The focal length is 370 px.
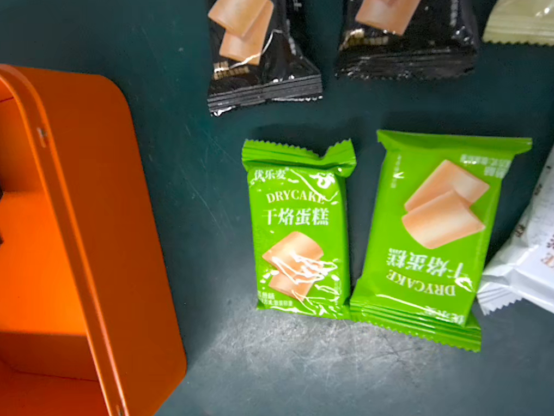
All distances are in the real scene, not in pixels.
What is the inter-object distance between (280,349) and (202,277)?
5.9 cm

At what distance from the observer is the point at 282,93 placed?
0.548 ft

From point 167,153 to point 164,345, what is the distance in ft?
0.333

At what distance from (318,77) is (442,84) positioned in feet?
0.162

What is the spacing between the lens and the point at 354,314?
173 mm

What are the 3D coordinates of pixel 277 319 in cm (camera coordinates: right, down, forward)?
(0.0, 5.8, 19.9)

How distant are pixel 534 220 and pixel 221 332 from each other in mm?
160

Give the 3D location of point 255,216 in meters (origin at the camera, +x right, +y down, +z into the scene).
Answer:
(-0.010, 0.004, 0.175)

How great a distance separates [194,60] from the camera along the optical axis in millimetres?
186

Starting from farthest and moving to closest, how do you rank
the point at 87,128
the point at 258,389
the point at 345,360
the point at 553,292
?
1. the point at 258,389
2. the point at 345,360
3. the point at 87,128
4. the point at 553,292

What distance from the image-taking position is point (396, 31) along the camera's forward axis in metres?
0.142

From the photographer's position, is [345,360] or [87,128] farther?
[345,360]

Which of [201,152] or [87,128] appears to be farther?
[201,152]

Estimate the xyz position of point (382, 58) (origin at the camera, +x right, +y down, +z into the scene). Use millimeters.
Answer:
(40, -53, 150)

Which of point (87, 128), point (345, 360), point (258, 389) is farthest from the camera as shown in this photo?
point (258, 389)

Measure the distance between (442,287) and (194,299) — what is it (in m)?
0.134

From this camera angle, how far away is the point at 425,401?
181 millimetres

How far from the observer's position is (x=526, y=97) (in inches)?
5.83

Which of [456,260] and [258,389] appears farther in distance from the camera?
[258,389]

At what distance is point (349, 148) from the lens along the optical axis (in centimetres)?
15.8

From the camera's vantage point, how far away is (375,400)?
18.9 centimetres

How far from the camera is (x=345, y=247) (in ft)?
0.548

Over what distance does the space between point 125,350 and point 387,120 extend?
0.157 m
